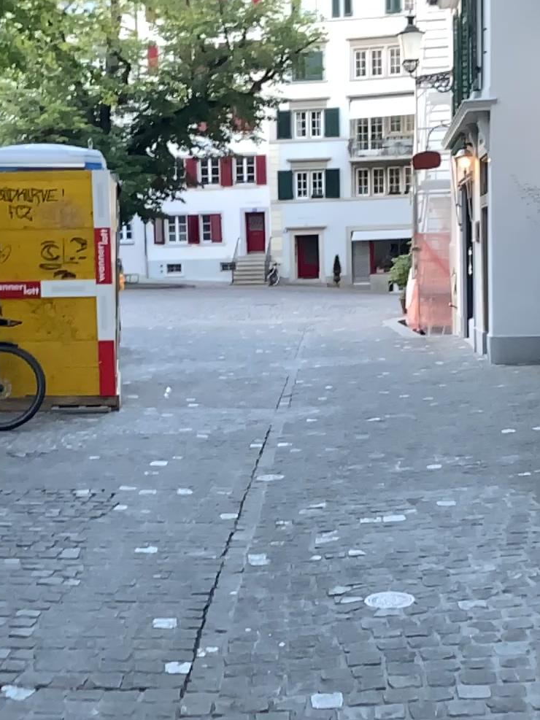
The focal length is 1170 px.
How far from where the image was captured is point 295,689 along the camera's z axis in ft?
11.4

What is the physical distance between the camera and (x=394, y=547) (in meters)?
5.00

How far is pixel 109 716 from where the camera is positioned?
3.33 m

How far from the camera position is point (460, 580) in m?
4.45
